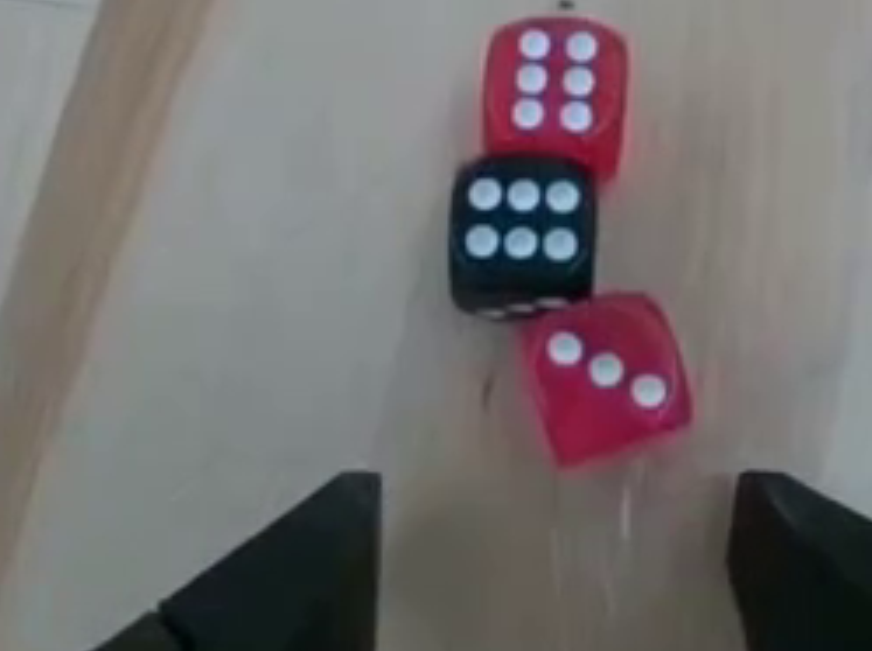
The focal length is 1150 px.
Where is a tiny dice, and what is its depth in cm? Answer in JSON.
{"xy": [527, 218], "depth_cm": 10.7}
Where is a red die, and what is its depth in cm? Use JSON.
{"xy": [604, 365], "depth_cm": 10.4}
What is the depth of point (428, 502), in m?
0.12
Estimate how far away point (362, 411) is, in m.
0.12
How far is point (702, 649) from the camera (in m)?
0.11
